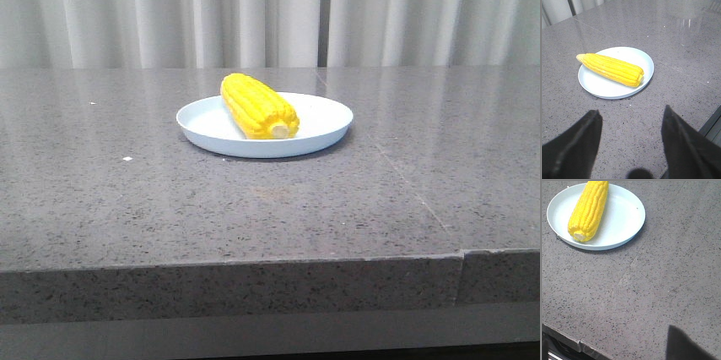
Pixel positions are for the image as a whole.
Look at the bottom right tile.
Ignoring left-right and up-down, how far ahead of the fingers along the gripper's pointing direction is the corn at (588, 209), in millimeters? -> 321 mm
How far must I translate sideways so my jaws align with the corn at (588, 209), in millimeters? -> left 33 mm
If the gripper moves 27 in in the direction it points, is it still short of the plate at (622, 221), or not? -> no
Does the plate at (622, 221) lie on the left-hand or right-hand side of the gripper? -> right
